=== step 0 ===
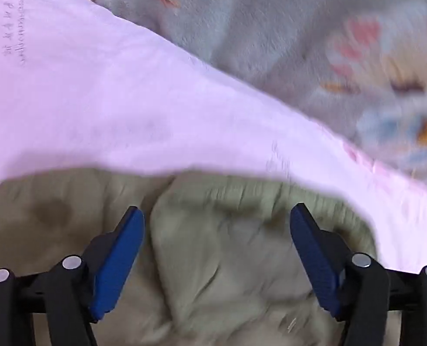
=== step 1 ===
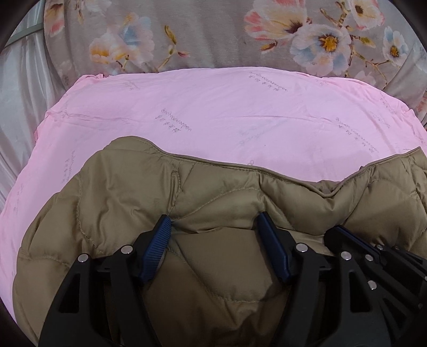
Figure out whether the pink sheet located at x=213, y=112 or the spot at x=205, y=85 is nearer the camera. the pink sheet located at x=213, y=112
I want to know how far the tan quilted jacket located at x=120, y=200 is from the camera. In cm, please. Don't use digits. ten centimetres
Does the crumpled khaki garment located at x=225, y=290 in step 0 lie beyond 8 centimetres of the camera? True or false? true
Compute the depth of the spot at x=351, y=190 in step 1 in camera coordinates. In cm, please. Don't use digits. ten centimetres
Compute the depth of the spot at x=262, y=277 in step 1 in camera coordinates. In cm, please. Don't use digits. eight centimetres
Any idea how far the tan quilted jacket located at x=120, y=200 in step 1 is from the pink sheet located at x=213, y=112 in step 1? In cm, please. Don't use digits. twenty-two centimetres
